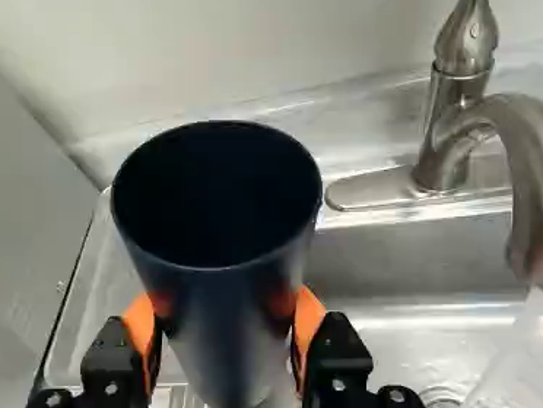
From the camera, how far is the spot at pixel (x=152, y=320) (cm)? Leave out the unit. 14.7
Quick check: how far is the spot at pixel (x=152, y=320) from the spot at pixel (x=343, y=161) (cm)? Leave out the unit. 42.0
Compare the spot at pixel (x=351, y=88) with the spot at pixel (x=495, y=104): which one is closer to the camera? spot at pixel (x=495, y=104)
